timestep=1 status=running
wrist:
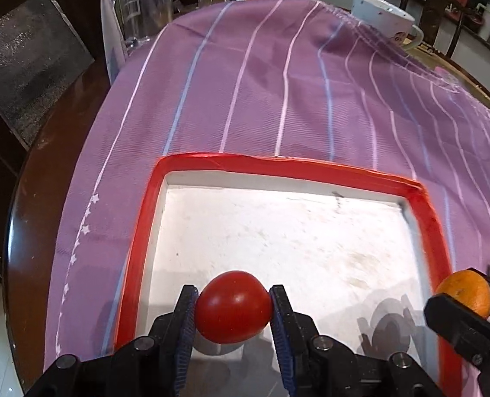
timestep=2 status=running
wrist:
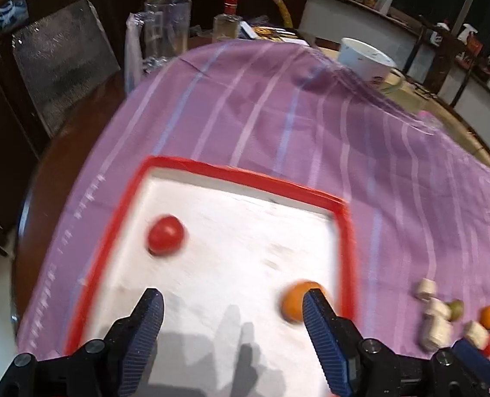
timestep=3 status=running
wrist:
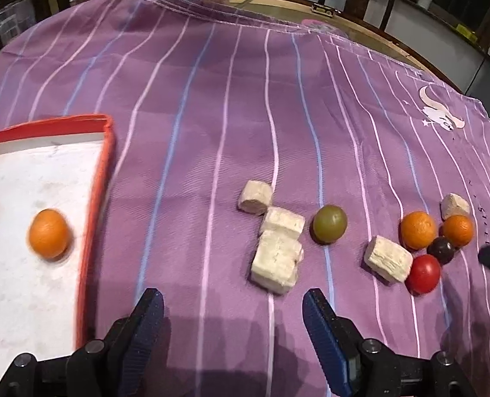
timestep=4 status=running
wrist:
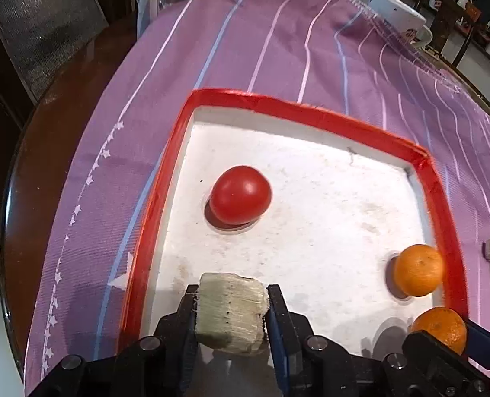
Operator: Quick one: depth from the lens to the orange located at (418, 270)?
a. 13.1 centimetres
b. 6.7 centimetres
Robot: a
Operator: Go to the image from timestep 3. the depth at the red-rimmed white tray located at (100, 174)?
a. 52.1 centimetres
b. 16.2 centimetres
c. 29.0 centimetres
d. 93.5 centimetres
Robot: b
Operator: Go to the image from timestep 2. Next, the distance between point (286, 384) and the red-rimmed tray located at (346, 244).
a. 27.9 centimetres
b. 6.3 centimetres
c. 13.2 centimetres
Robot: c
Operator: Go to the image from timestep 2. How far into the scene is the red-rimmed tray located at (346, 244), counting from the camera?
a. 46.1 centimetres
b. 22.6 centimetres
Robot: b
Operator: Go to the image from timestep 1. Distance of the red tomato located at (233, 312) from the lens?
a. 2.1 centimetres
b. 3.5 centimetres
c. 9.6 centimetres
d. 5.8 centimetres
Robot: c
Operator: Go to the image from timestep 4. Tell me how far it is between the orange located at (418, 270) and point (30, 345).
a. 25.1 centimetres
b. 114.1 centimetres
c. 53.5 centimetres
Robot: a
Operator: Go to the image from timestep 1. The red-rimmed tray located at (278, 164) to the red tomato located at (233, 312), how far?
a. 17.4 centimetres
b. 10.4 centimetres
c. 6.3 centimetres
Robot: b
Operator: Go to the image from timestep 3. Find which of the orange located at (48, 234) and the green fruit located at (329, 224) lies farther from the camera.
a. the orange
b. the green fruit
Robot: b
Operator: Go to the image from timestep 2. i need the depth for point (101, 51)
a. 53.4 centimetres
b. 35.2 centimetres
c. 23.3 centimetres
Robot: a
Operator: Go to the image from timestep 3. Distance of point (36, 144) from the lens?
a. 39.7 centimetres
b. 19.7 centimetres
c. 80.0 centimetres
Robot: b
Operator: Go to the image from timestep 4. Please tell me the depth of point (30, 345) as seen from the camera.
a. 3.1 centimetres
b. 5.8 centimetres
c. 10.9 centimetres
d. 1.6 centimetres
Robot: c
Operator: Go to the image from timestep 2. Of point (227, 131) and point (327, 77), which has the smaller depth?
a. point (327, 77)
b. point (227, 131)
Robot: b
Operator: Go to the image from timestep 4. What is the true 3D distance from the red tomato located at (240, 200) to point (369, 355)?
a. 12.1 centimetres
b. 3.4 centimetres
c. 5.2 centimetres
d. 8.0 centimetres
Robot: a
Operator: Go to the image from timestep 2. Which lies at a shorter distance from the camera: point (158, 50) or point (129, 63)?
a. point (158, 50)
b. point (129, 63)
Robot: b
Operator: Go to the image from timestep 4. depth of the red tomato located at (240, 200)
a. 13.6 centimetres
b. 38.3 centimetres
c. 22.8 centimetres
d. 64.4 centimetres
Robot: a
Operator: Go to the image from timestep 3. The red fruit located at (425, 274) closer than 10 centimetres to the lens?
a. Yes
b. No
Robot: b
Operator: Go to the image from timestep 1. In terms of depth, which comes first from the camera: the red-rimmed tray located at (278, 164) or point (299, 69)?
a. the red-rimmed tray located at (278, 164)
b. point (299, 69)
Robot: a
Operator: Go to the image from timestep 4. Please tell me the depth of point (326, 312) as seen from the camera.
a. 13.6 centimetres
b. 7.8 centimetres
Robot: a
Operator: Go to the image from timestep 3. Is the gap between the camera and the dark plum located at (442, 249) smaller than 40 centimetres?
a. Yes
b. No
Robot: a
